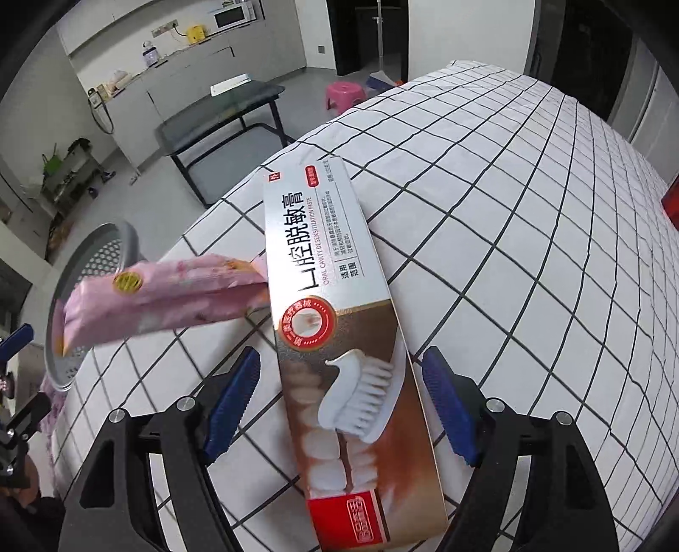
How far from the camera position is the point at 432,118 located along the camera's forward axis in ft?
0.751

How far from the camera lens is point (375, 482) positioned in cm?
7.8

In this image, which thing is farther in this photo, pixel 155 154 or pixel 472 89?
pixel 155 154

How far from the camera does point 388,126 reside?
0.733 ft

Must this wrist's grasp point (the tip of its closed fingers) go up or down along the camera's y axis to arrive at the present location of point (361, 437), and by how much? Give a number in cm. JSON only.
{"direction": "down", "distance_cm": 1.9}

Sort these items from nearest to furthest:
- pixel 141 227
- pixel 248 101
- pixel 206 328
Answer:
pixel 206 328 → pixel 248 101 → pixel 141 227

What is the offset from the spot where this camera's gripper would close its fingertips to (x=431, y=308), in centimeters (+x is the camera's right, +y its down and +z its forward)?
(5.0, -2.6, 1.2)

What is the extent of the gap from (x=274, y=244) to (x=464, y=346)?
11.3 centimetres

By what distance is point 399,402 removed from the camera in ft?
0.302

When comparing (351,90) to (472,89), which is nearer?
(472,89)

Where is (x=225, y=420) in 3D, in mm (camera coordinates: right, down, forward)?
(-38, 43, 72)

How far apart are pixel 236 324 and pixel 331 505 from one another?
0.371ft

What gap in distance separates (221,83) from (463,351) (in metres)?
1.903

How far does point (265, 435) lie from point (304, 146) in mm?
234

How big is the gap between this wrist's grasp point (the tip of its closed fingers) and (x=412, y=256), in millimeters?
76

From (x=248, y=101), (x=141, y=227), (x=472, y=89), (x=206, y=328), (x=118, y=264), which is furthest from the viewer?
(x=141, y=227)

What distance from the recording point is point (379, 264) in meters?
0.117

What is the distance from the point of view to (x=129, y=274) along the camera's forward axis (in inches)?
3.44

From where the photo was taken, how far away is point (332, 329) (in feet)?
0.342

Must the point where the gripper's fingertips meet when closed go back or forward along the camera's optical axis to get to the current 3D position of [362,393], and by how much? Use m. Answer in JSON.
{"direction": "back", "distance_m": 0.035}

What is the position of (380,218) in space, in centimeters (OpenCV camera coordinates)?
(2.7, -4.9, 17.1)

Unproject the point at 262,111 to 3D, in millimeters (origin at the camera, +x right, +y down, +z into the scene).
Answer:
(-659, -1492, 1738)

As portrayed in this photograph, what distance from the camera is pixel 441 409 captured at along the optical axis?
0.276ft

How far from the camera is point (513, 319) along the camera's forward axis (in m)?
0.131

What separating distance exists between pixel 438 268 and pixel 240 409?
131 millimetres

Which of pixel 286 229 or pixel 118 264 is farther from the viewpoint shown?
pixel 118 264

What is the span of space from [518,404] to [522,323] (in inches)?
1.94
